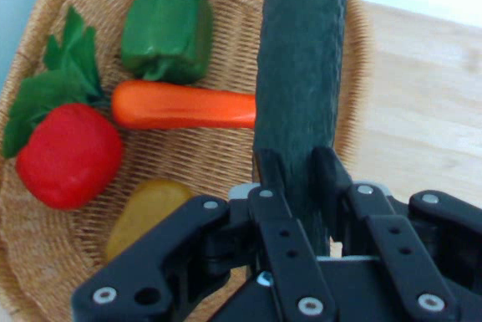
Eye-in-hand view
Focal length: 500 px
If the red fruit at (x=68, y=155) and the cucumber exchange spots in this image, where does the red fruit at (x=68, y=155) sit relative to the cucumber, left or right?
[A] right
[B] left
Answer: [A]
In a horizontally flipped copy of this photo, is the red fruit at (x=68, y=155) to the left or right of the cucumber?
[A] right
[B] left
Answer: [A]
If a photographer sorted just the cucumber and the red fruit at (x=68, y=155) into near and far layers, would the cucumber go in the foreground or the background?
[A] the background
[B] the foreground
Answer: [B]
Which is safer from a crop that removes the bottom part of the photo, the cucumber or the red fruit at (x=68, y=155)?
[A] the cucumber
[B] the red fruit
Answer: [A]
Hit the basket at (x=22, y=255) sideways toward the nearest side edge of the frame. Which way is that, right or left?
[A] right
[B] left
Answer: [B]
